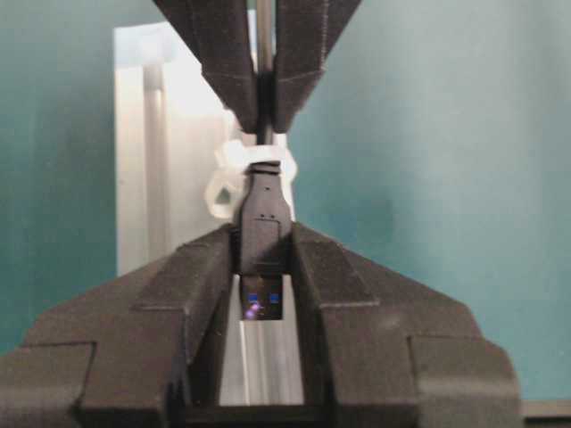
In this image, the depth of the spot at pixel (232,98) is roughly 13.4 centimeters.
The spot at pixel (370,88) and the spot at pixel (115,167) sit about 10.8 centimeters from each other.
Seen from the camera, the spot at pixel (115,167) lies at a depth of 22.9 centimeters.
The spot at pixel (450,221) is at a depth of 21.0 centimeters.
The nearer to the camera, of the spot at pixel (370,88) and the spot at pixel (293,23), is the spot at pixel (293,23).
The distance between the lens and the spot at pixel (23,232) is 22.6 centimeters.
